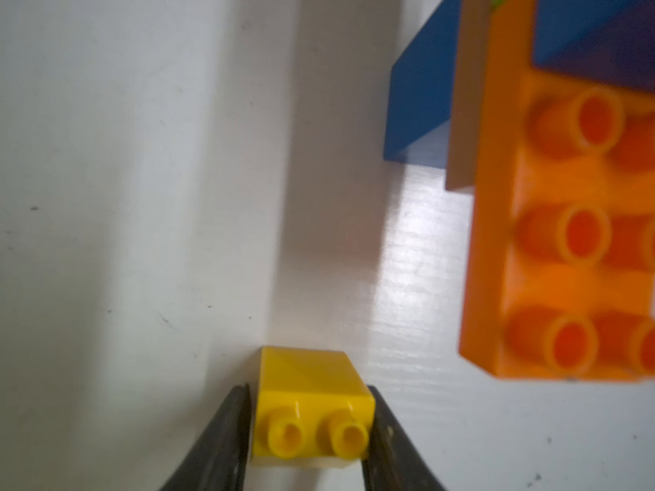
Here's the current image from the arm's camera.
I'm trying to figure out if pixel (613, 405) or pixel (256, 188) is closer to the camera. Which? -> pixel (256, 188)
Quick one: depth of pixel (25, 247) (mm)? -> around 80 millimetres
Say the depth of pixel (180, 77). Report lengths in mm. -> around 87 millimetres
